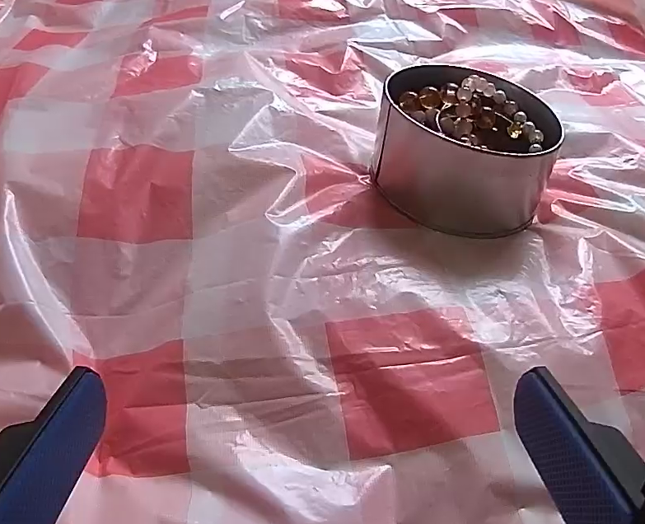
Along the optical axis, the point at (487, 217) is offset behind the point at (40, 479) by seventeen centimetres.
For the point at (277, 240) versus the point at (88, 45), closer to the camera is the point at (277, 240).
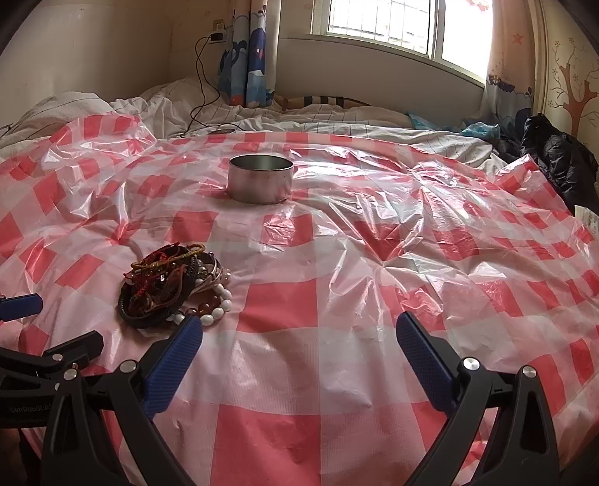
Along the optical axis, the point at (325, 173) is offset behind the point at (438, 251) by eighteen centimetres.
For the point at (142, 152) versus the point at (292, 292), closer to the camera is the point at (292, 292).
